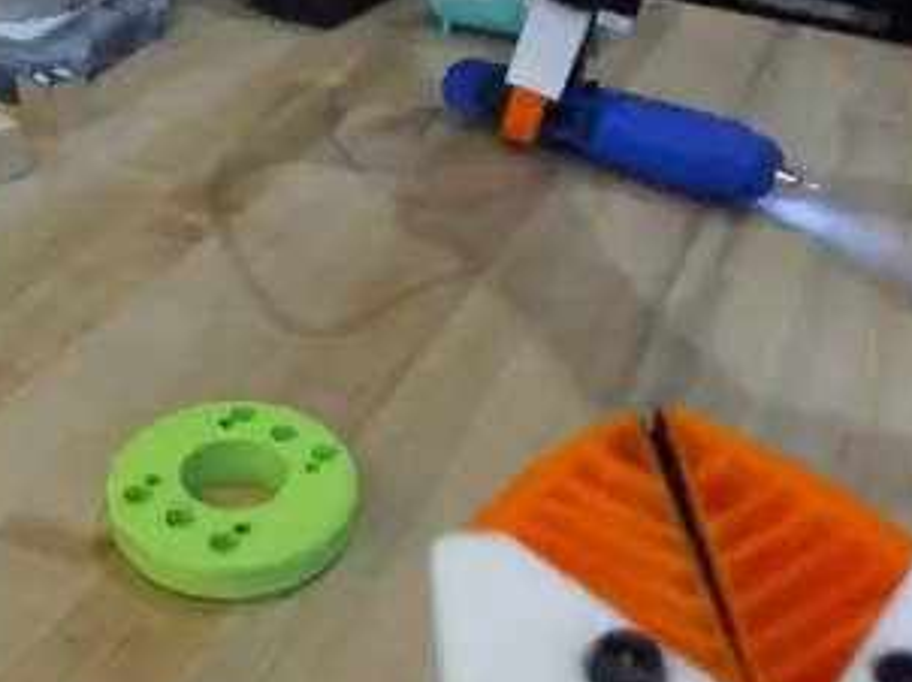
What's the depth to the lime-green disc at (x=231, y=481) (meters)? 0.413m.
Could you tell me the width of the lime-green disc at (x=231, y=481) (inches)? 3.4in.
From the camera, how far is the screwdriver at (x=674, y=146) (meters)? 0.624m.
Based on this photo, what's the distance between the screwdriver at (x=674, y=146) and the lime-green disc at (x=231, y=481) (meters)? 0.352m.
